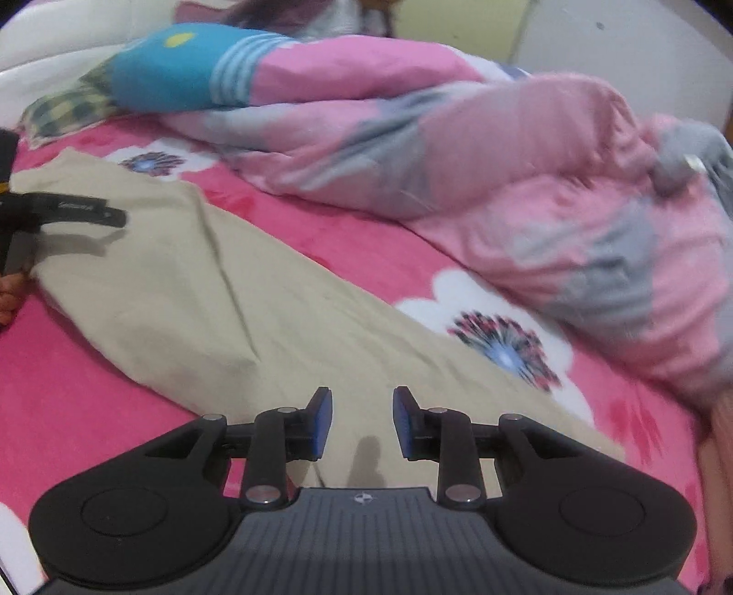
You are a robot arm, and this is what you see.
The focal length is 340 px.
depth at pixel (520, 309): 15 in
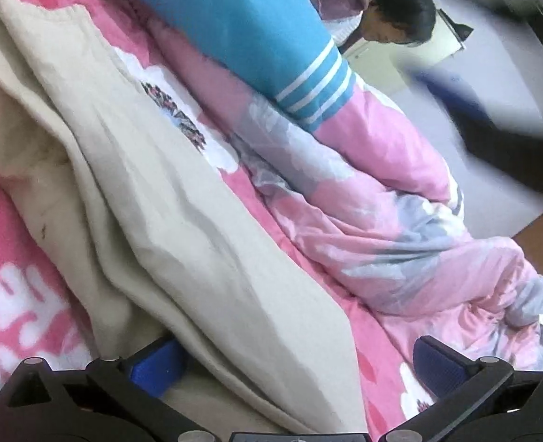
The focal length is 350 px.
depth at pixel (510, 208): 93 in
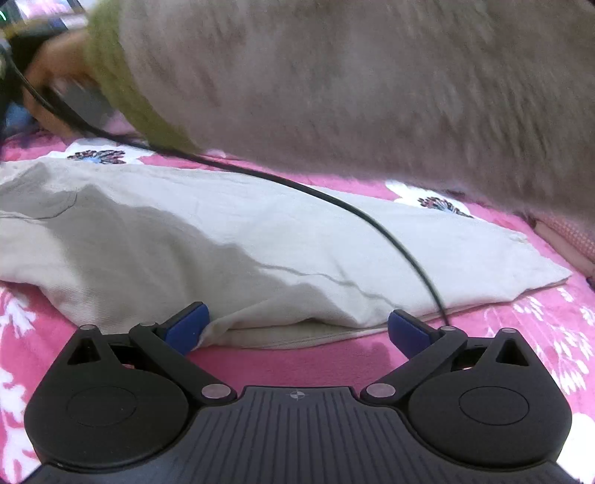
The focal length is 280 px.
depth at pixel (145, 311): 5 in
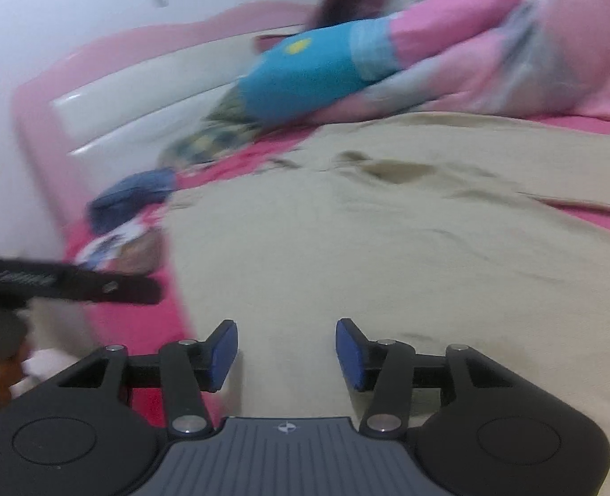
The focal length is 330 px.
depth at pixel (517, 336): 5 in
